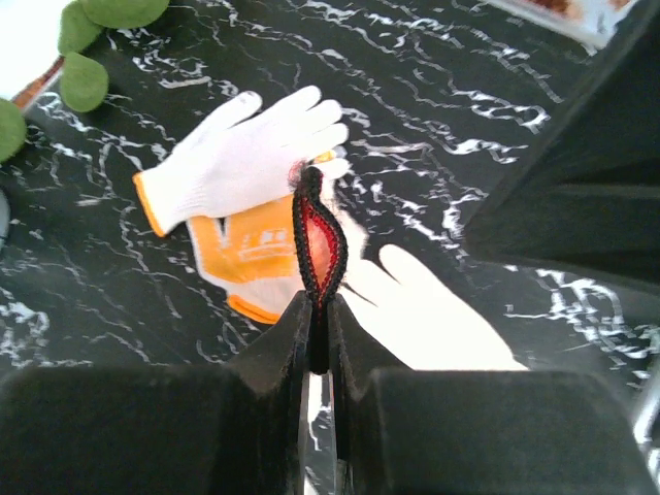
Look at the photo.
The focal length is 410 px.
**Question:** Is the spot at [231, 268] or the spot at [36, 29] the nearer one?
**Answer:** The spot at [231, 268].

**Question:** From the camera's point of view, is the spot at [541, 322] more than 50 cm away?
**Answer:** No.

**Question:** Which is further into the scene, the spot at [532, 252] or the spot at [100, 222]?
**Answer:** The spot at [100, 222].

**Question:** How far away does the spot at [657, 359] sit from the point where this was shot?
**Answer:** 34.1 cm.

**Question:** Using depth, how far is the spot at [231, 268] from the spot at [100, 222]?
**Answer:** 16.4 cm.

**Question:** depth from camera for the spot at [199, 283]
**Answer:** 40.2 cm.

